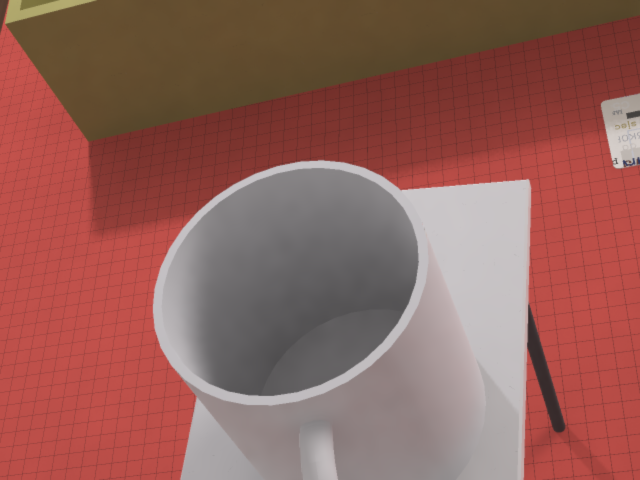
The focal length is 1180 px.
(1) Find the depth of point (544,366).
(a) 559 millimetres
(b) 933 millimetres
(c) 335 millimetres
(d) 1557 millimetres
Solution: (a) 559 millimetres
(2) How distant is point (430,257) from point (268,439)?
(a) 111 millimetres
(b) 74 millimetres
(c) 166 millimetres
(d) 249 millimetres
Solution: (b) 74 millimetres
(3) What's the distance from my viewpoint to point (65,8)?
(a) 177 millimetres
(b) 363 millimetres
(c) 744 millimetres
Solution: (c) 744 millimetres
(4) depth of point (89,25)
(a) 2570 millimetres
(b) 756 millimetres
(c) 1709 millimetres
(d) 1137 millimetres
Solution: (b) 756 millimetres
